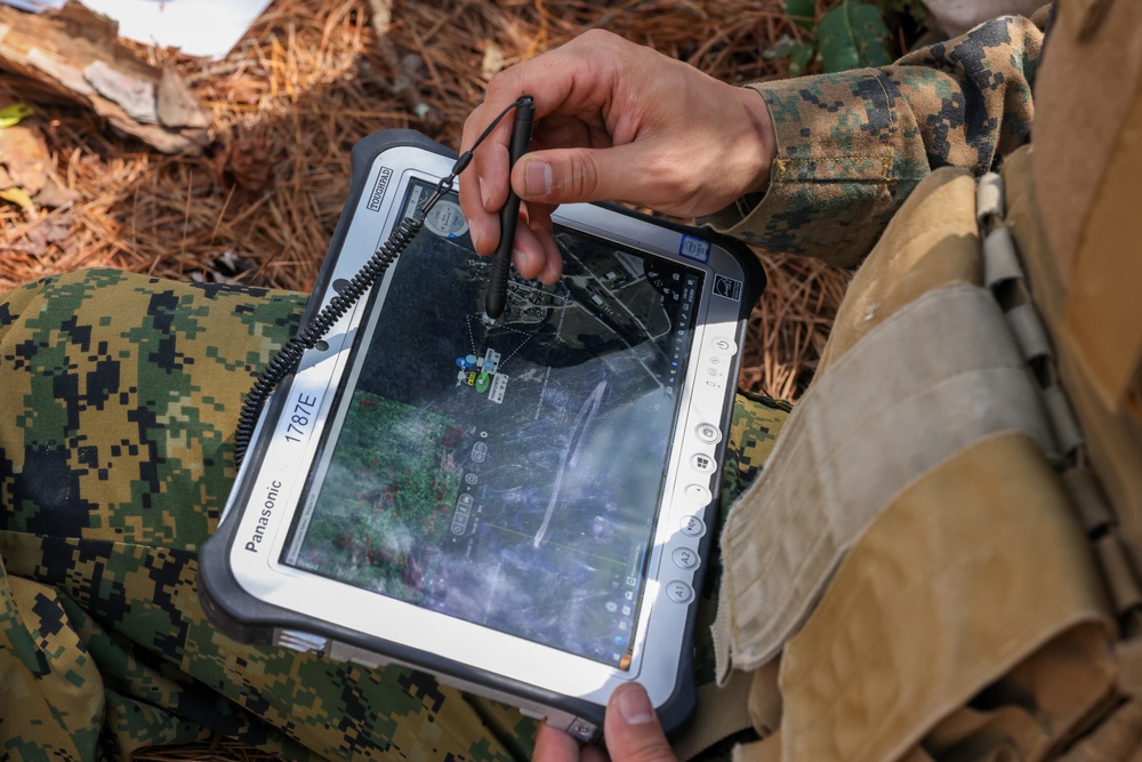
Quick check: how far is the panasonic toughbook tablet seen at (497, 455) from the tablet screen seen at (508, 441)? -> 0.8 centimeters.
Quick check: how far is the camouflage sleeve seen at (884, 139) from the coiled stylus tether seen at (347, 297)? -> 26.4 centimeters.
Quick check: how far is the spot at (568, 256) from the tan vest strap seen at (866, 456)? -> 22.4 centimeters.
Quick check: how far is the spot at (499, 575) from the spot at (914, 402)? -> 19.4 centimeters.
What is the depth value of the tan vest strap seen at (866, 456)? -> 46.0 centimeters.
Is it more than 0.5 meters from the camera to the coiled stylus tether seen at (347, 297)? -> Yes.
